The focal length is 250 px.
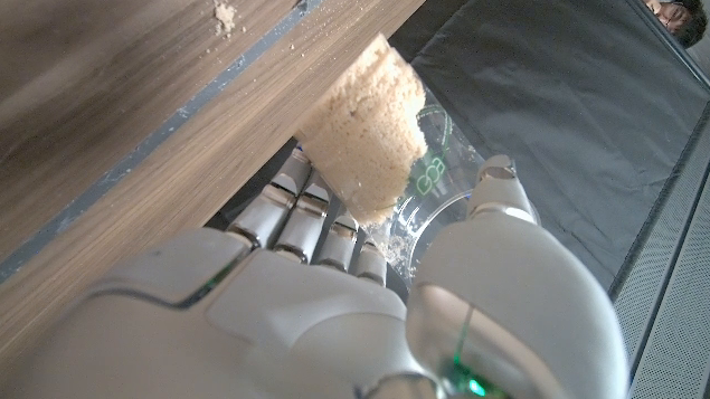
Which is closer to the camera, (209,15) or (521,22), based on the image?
(209,15)

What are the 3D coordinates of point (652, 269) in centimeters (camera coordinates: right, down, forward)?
(131.1, 28.7, 105.6)

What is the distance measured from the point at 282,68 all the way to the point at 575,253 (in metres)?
0.81

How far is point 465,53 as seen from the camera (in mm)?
649

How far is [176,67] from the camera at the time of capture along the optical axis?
0.603ft

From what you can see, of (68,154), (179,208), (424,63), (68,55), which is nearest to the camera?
(68,55)

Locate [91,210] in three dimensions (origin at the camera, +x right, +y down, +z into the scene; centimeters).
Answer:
(-21.7, 0.9, 21.0)

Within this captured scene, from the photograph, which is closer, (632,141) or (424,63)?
(424,63)

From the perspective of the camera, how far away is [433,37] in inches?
25.04

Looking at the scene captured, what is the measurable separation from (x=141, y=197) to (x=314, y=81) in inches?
11.20

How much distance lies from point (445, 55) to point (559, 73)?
357 millimetres

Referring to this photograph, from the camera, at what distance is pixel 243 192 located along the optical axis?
19.14 inches

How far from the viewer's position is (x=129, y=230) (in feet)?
0.90

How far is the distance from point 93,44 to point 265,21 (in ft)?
0.43

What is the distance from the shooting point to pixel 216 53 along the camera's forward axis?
205 mm

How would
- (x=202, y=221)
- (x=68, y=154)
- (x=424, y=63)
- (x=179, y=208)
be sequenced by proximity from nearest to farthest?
(x=68, y=154), (x=179, y=208), (x=202, y=221), (x=424, y=63)

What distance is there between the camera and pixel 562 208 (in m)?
0.66

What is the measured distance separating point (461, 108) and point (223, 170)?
55.3 centimetres

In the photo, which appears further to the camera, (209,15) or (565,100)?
(565,100)

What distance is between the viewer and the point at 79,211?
200mm

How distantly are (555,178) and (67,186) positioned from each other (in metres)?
0.89

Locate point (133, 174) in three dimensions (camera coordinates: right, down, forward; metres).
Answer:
(-0.193, -0.019, 0.222)

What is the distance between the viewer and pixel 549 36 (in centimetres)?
71.4
